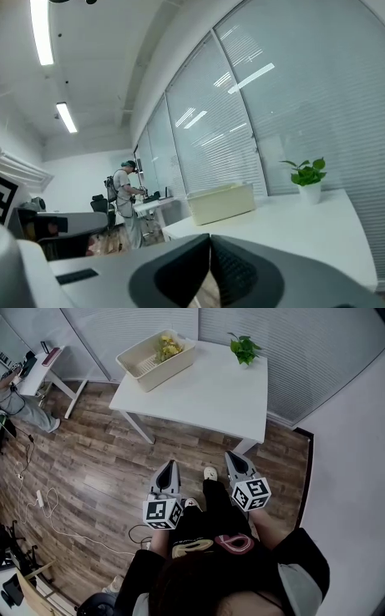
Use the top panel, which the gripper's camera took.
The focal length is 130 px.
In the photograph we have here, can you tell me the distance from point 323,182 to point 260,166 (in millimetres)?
404

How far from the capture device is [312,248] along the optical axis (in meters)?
0.162

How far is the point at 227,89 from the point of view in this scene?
3.158 ft

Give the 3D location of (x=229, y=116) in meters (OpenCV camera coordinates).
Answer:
(0.283, -0.305, 0.969)

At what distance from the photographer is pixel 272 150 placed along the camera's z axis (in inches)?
27.52

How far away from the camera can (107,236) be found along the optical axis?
2595mm

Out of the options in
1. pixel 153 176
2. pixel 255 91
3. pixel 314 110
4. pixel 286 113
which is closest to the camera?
pixel 314 110

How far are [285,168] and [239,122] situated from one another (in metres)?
0.462

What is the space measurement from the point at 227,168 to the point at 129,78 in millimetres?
2812

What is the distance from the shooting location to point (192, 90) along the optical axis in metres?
1.341

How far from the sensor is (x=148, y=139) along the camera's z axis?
2621 mm

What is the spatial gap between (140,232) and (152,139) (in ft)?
5.488

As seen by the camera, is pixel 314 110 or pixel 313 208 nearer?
pixel 313 208

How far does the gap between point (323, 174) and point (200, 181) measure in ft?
3.625

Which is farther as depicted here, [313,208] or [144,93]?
[144,93]

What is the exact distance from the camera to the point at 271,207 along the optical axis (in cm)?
49.0

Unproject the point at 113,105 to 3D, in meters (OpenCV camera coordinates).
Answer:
(-2.083, -1.305, 3.140)

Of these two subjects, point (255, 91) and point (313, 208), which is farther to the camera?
point (255, 91)

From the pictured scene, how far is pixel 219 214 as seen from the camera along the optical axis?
53.3cm

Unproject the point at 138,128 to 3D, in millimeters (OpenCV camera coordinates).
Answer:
(-1371, -645, 3182)

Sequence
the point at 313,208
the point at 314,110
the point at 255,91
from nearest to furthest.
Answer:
the point at 313,208
the point at 314,110
the point at 255,91

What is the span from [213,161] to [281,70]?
883mm

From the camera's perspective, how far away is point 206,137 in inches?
47.37
